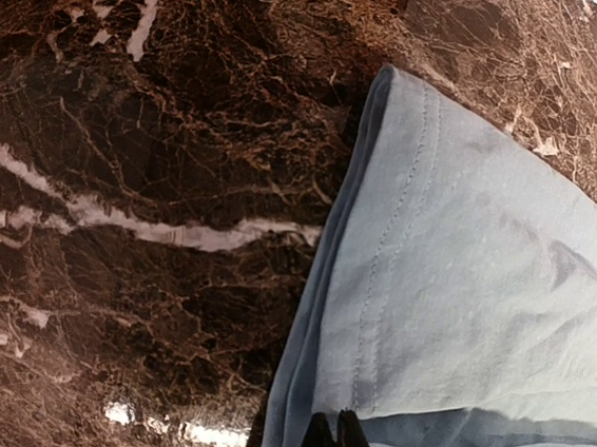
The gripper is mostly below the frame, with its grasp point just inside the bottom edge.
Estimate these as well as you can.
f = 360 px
- Determine how far the end effector tips are from the pale blue garment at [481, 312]. (Unit: centimeters) Number only.
= 6.9
